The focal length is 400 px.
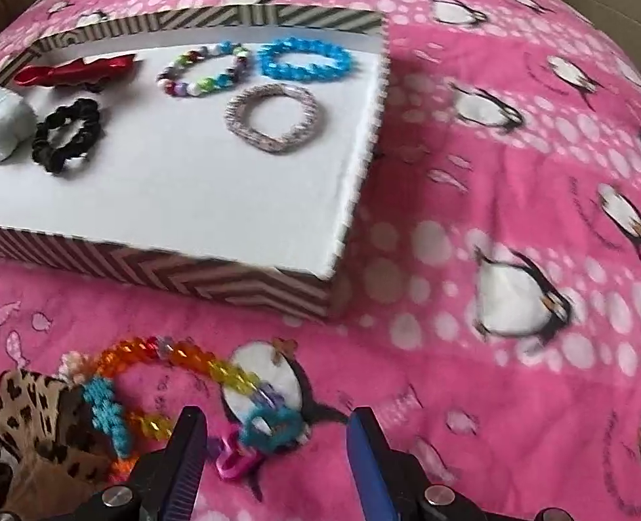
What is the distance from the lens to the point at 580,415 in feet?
0.455

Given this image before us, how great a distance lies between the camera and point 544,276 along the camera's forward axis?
0.575 feet

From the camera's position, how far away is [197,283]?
151 mm

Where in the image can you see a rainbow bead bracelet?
[195,356]

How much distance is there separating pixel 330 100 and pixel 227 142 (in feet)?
0.232

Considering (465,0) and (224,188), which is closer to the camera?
(224,188)

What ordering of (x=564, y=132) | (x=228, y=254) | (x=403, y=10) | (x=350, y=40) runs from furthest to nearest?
1. (x=403, y=10)
2. (x=350, y=40)
3. (x=564, y=132)
4. (x=228, y=254)

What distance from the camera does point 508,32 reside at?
0.961ft

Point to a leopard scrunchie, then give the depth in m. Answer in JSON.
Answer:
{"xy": [37, 409], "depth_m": 0.123}

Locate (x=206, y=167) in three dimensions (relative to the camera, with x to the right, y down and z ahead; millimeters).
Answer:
(-60, -51, 209)

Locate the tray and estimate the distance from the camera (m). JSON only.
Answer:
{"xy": [134, 264], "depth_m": 0.147}

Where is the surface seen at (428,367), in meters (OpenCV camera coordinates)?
(0.043, 0.041, 0.151)

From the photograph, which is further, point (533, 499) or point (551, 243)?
point (551, 243)

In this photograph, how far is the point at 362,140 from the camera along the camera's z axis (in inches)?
8.56

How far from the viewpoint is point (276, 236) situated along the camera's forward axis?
0.184m

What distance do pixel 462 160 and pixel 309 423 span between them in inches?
6.41

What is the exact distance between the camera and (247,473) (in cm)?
12.8

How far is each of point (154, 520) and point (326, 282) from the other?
0.088 meters

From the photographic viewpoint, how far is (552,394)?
14.4 centimetres

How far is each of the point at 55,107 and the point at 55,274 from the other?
0.589 ft
